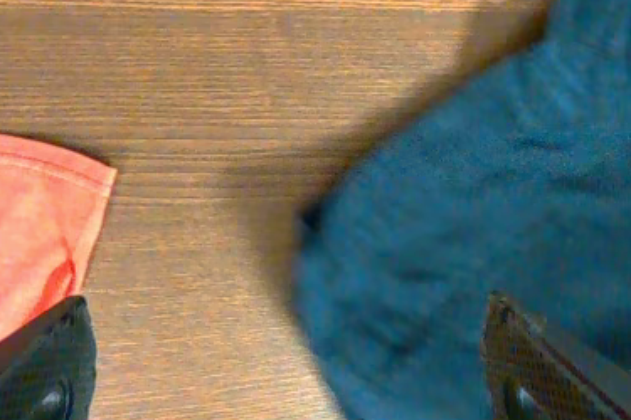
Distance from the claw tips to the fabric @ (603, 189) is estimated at 31.1 cm.
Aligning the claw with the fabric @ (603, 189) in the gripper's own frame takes 19.3 cm to the right and 10.9 cm down.
